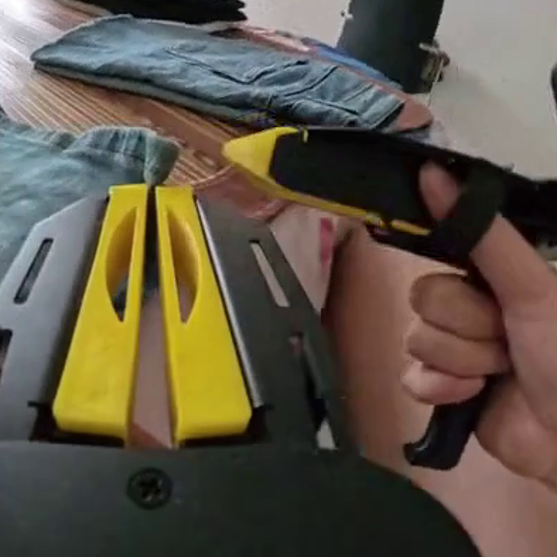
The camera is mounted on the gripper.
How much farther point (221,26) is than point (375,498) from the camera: 84.9 centimeters.
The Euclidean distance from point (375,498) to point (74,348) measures 5.9 centimeters.
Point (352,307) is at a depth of 41.0 centimeters.
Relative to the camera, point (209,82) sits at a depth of 42.2 centimeters.
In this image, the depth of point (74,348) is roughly 7.1 centimeters.
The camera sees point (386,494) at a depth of 6.0 centimeters.
